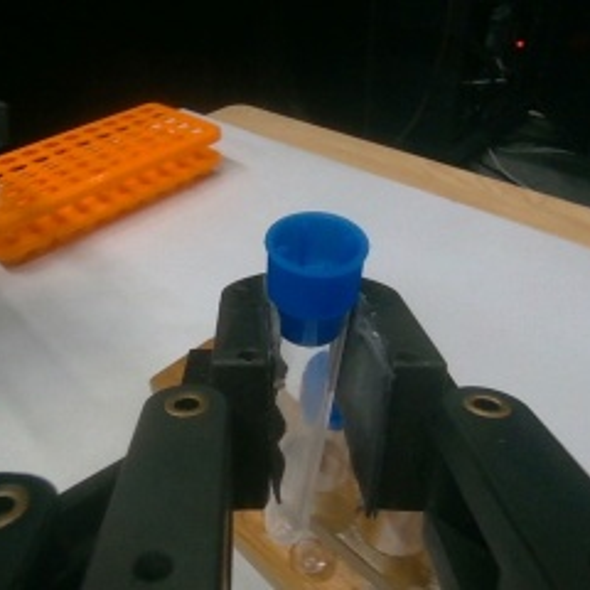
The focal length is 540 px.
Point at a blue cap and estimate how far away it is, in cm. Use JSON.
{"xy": [315, 244], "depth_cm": 8.3}
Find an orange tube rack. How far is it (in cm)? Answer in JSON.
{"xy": [102, 168], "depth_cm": 47.0}
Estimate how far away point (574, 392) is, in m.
0.298
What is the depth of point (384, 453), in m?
0.079
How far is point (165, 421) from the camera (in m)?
0.067
